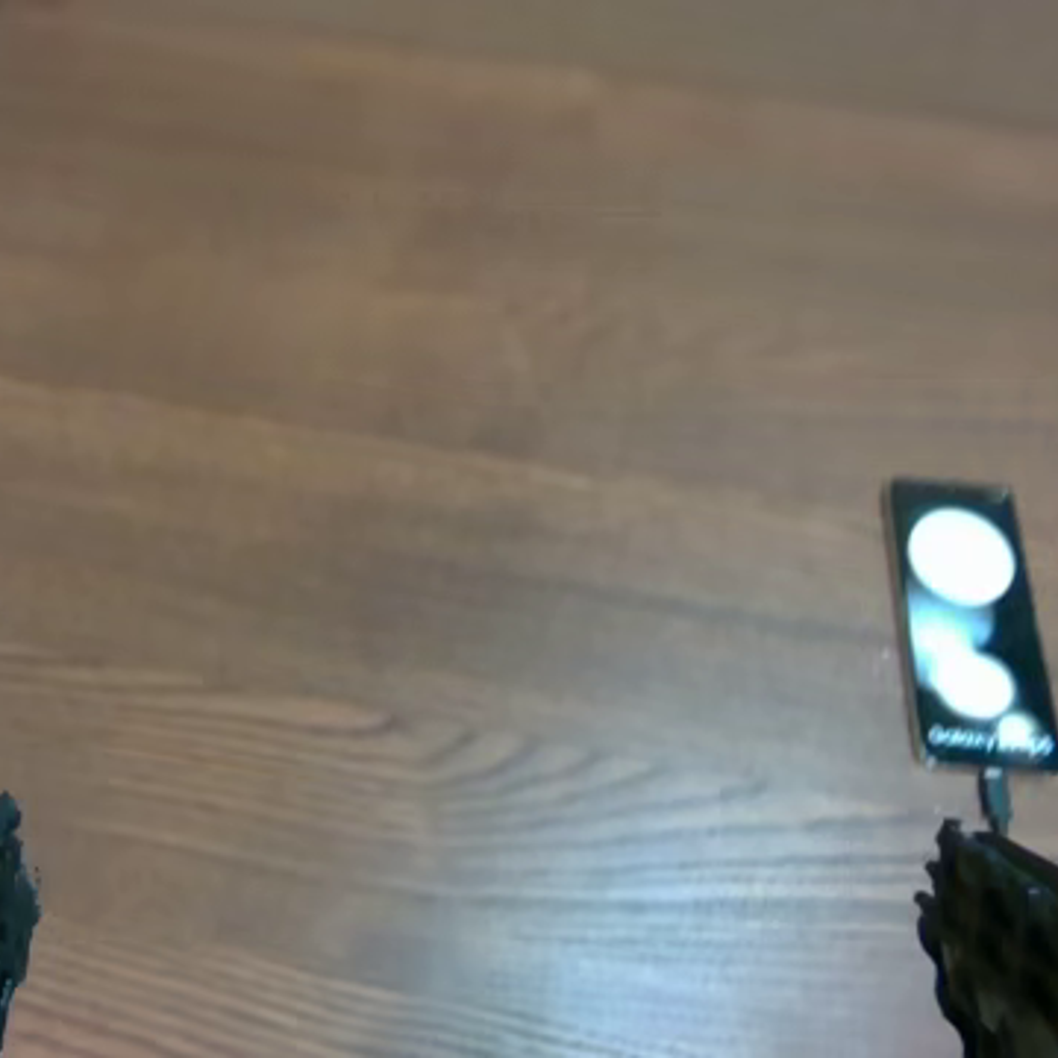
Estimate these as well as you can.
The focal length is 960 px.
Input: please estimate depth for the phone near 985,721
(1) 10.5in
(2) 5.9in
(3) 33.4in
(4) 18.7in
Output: (4)
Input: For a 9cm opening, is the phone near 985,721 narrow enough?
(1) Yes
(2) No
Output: (1)
